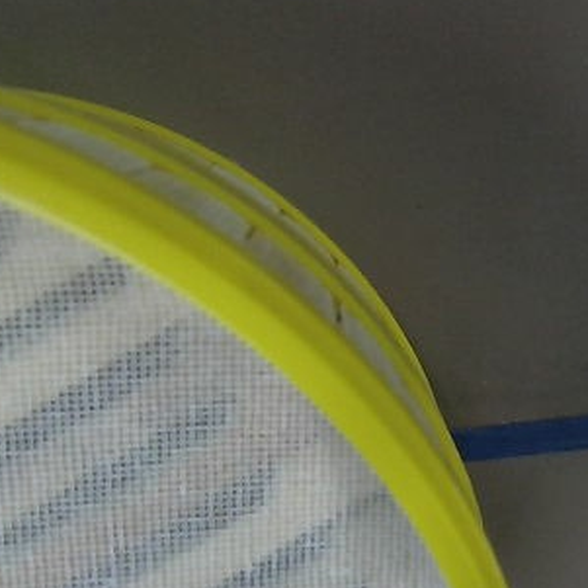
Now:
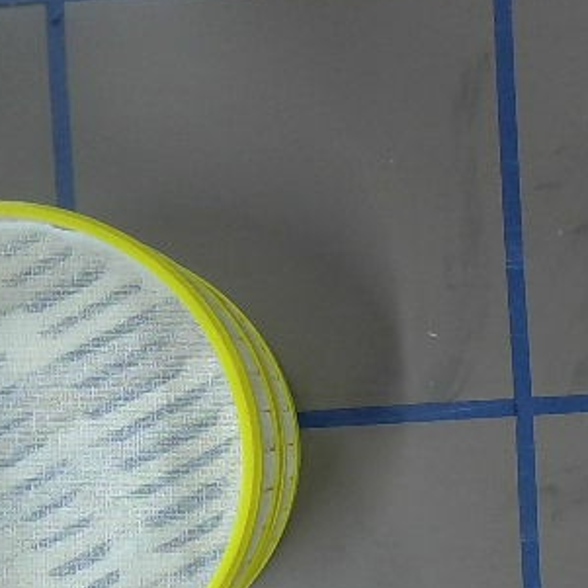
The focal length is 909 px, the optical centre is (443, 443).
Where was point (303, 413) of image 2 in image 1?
[462, 436]
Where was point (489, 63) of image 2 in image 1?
out of view
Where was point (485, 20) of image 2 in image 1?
out of view
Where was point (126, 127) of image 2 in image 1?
out of view
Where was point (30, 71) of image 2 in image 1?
out of view
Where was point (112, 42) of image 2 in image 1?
out of view
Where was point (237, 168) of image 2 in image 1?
out of view
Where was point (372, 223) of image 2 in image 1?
out of view
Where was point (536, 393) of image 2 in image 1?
out of view
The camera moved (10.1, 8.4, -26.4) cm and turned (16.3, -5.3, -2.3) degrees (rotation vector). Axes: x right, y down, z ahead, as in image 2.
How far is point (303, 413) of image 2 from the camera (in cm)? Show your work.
In image 1: (462, 436)
Lens distortion: small
With the camera's turn undone = (462, 436) rotated by (-16.3, 5.3, 2.3) degrees = (544, 705)
Disparity in y = 705 - 413 = 292 px
Pixels from centre = 705 - 443 = 262 px
Depth = (focal length * move down - pixels from centre * move ahead) / disparity = (909 * 8.4 - 262 * (-26.4)) / 292 = (7635.6 - (-6916.8)) / 292 = 14552.4 / 292 = 49.8 cm
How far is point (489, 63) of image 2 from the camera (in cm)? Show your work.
In image 1: out of view, so can't triangulate
Estimated depth ~ 48.9 cm
